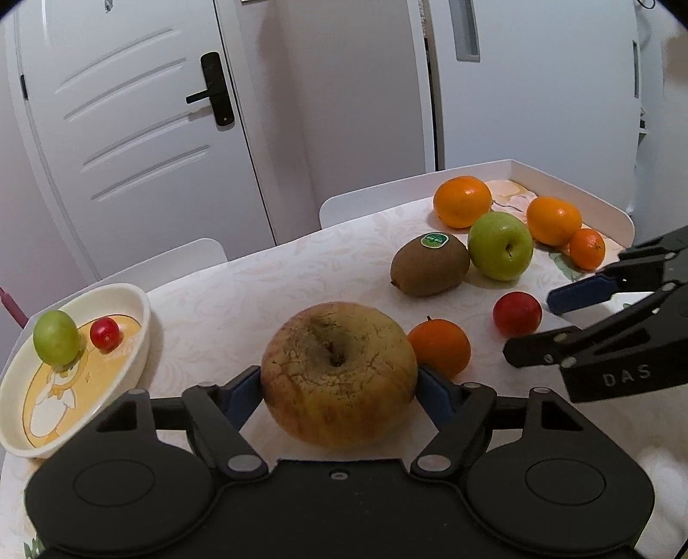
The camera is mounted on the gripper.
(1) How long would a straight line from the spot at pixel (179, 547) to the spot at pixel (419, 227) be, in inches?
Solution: ~12.9 inches
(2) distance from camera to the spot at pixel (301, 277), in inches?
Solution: ~11.2 inches
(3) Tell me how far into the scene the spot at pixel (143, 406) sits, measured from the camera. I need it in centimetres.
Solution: ~7.8 centimetres
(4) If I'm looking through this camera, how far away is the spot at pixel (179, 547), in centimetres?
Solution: ~3.6 centimetres
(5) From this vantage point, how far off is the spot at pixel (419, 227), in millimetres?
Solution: ~324 millimetres
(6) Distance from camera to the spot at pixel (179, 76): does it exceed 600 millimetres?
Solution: Yes
